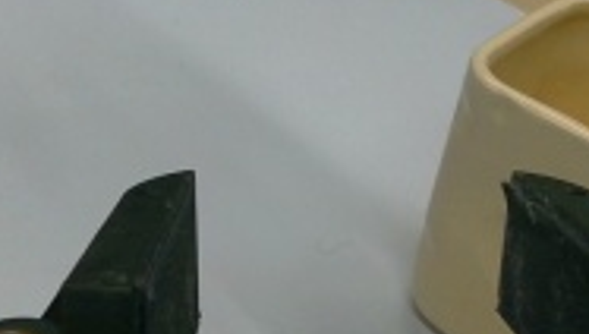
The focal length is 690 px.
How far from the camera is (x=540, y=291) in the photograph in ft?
0.29

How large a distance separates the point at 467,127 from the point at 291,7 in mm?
264

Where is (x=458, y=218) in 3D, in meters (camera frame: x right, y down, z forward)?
(0.051, 0.016, 0.215)

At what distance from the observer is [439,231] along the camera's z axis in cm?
22.6

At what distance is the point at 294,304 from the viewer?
26.1 centimetres

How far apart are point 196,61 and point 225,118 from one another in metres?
0.05

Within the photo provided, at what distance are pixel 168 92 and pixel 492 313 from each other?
0.688 ft

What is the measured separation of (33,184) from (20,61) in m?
0.10

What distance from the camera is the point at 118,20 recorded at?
41.6 centimetres

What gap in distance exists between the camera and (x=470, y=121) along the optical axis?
7.79 inches

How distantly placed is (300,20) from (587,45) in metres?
0.22

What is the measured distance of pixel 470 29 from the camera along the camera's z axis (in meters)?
0.44

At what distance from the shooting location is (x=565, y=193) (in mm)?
93

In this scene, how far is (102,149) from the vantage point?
1.062 feet

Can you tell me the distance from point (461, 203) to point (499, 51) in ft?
0.15

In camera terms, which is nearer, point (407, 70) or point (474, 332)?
point (474, 332)

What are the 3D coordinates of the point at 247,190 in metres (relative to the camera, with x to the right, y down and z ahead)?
(-0.021, 0.011, 0.309)

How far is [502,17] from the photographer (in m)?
0.45

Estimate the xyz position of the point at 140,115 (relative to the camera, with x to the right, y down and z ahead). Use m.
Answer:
(-0.078, -0.026, 0.345)
